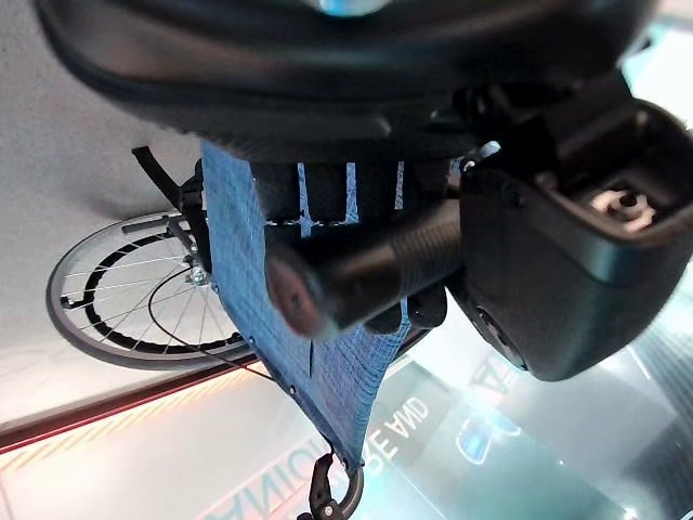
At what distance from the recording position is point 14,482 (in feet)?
2.95

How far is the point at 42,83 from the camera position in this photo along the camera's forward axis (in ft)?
1.91

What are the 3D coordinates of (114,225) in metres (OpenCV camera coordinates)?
(-0.605, -0.107, 0.803)

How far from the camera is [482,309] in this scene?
0.09 metres

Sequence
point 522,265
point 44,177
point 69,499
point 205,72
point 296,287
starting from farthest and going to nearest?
point 69,499, point 44,177, point 296,287, point 522,265, point 205,72

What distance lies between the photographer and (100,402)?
3.655ft

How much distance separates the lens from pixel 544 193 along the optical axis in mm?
58

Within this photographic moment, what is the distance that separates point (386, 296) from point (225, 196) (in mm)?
374

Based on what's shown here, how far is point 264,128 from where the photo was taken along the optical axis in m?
0.06

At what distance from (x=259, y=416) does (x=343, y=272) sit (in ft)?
5.15

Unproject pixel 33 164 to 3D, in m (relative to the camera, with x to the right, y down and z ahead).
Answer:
(-0.643, -0.206, 0.635)

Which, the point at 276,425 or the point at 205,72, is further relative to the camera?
the point at 276,425

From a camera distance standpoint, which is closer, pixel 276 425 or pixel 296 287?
pixel 296 287

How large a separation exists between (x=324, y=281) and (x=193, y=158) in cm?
92.5

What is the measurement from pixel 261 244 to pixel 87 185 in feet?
2.12

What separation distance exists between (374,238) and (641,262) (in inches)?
2.67

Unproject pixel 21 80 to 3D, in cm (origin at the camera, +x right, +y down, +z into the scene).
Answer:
(-59.6, -33.0, 55.9)

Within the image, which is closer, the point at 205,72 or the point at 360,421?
the point at 205,72

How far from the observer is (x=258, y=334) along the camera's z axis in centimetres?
46.1

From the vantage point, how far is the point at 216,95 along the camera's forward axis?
5.3 centimetres

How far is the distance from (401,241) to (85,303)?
892 mm

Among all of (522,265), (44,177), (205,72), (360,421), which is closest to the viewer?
(205,72)

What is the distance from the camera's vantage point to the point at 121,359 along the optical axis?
0.57 metres
